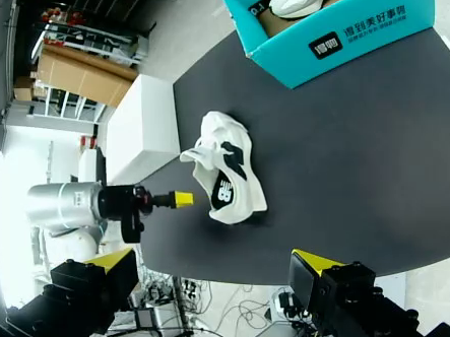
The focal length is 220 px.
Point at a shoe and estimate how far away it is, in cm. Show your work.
Location: (220, 153)
Edges: (196, 180), (250, 155)
Size in pixels = √((250 − 196)² + (180 − 155)²) = 60 px
Physical size ≈ 13.3 cm
Distance = focal length × physical size ÷ size in pixels = 220 × 13.3 ÷ 60 = 48.8 cm
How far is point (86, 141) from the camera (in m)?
4.349
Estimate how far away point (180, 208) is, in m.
0.690
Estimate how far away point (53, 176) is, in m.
3.569
